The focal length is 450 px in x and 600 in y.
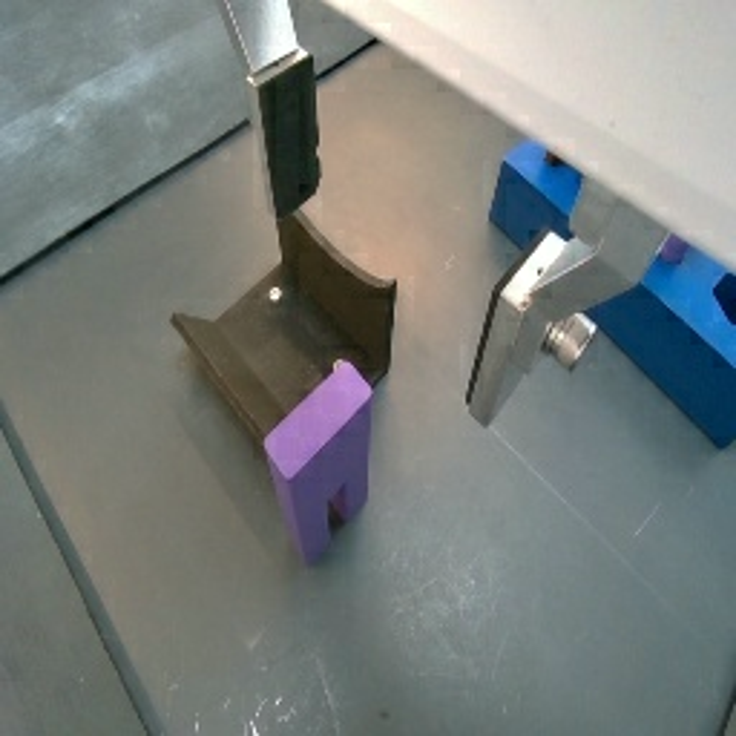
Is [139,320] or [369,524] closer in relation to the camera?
[369,524]

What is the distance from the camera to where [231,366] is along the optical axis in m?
0.316

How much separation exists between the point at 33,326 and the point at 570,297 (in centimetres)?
40.6

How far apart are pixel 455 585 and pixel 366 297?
0.150 m

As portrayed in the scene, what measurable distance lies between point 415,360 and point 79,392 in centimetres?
25.5

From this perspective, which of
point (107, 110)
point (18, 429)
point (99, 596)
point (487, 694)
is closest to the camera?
point (487, 694)

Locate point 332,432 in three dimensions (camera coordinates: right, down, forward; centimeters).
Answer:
(-1.3, 2.2, 20.8)

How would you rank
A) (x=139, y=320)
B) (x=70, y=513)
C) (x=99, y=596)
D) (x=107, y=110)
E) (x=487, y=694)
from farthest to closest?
(x=107, y=110)
(x=139, y=320)
(x=70, y=513)
(x=99, y=596)
(x=487, y=694)

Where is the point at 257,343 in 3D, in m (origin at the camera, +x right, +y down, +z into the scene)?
(-0.079, -0.014, 0.345)

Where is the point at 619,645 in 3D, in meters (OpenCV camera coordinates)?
(0.154, 0.123, 0.262)

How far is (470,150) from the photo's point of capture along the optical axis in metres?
0.464

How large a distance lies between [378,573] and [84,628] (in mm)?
169

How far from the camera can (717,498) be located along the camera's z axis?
302 mm

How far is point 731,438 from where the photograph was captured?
309 millimetres

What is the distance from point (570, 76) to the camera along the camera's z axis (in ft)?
0.220

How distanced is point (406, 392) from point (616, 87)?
0.277 metres

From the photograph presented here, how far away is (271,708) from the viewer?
0.811ft

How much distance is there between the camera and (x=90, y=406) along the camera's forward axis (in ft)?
1.078

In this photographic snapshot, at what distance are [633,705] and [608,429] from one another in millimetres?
135

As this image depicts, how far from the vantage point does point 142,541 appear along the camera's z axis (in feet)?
0.938

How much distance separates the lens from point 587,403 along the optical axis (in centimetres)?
33.3

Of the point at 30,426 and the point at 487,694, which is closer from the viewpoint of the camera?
the point at 487,694

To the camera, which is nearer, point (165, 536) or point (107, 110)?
point (165, 536)
